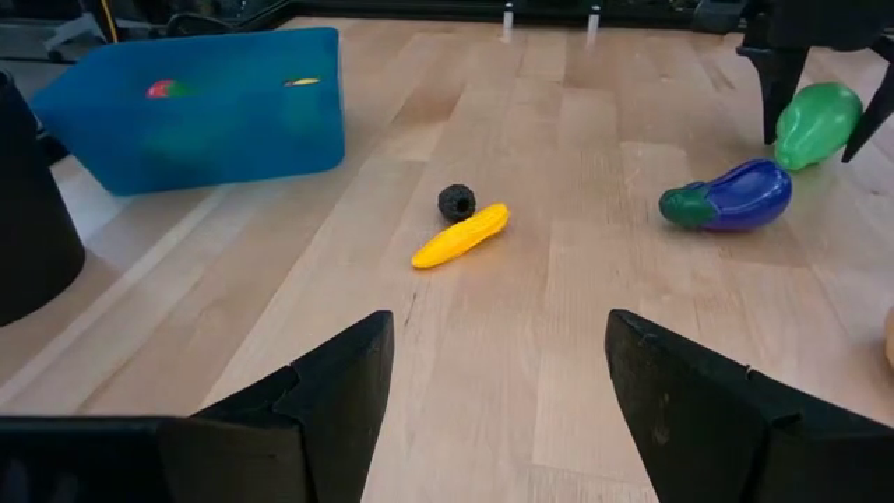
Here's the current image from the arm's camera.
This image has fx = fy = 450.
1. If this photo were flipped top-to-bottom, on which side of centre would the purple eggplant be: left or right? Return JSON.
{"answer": "right"}
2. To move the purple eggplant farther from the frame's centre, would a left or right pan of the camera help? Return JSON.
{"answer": "left"}
